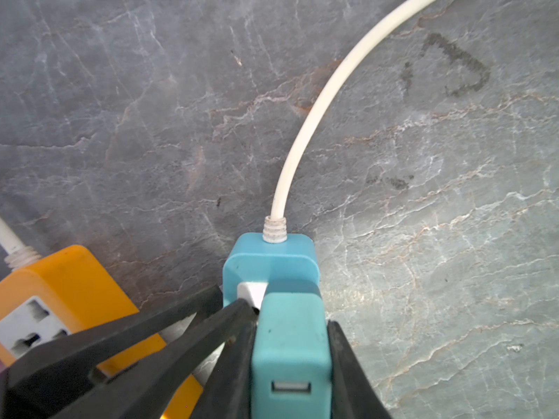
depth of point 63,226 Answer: 15.0 cm.
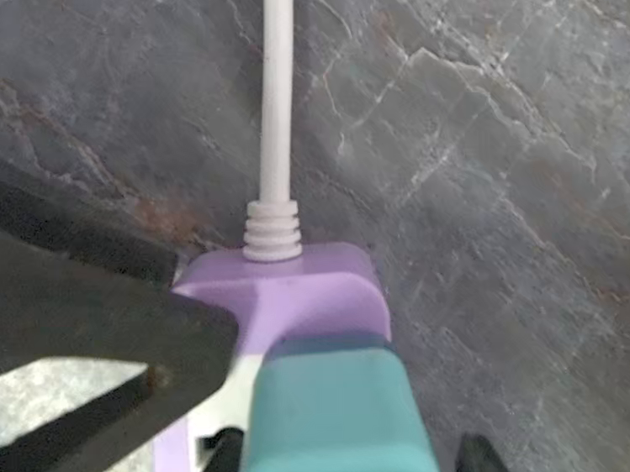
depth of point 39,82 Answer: 14.2 cm.
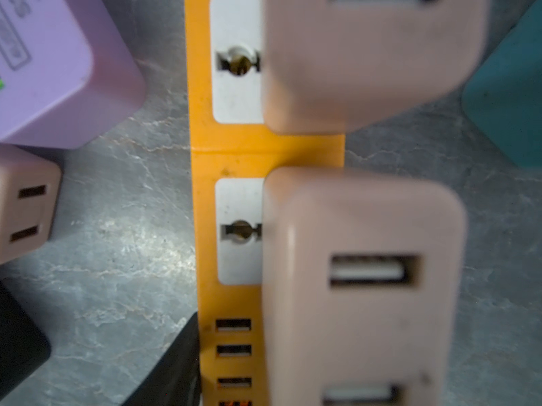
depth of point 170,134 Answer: 10.1 cm.
